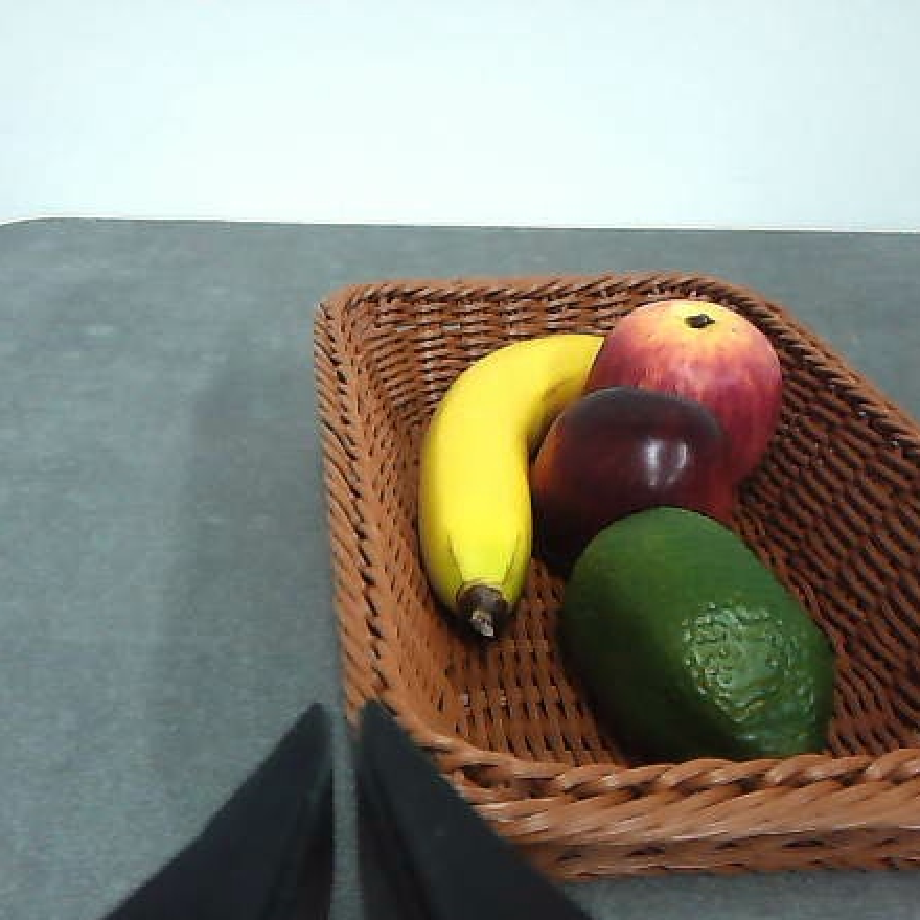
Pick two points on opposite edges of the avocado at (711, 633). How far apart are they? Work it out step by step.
Physical span ≈ 7.3 cm
Edge pixels: (559, 633), (820, 633)
Apparent span = 820 - 559 = 261 px
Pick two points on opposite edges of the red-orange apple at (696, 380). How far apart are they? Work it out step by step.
Physical span ≈ 6.9 cm
Edge pixels: (626, 316), (766, 445)
Apparent span = √((766 - 626)² + (445 - 316)²) = 190 px
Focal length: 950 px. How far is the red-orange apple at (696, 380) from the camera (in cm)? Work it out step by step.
Depth = focal length · physical span / apparent span = 950 · 6.9 / 190 = 34.5 cm
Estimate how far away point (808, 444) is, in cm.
34.9
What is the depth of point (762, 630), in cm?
23.5
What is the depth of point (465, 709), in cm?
28.2
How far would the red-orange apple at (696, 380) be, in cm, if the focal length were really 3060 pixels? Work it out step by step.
Depth = focal length · physical span / apparent span = 3060 · 6.9 / 190 = 111.1 cm
